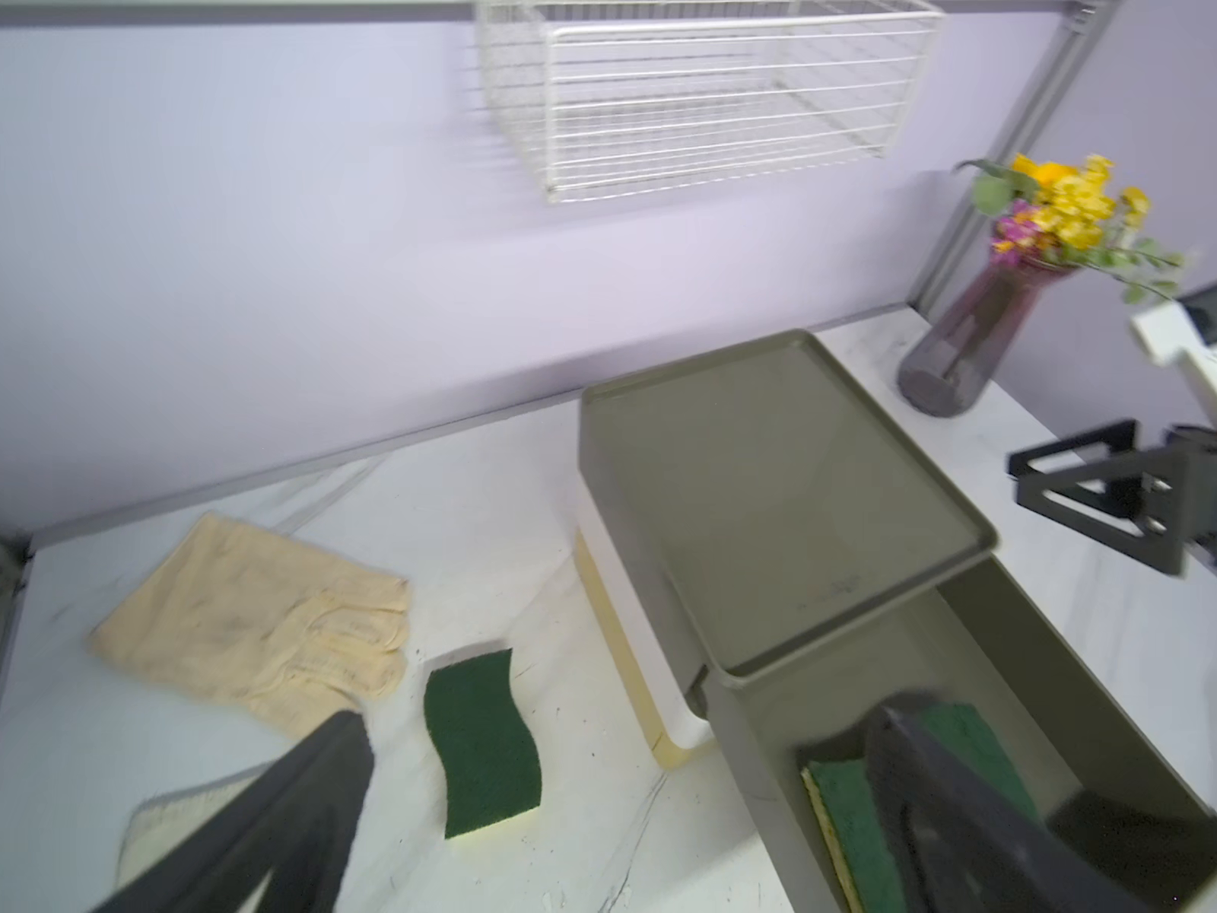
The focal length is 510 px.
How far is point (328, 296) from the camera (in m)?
0.460
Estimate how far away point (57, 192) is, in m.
0.340
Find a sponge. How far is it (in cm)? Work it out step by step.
Location: (471, 717)
Edge pixels: (436, 750), (530, 734)
Apparent size = sqrt((530 - 436)^2 + (750 - 734)^2) = 95 px
Physical size: about 6.9 cm
Distance = focal length * physical size / apparent size = 510 * 6.9 / 95 = 37.0 cm
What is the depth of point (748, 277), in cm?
66.4
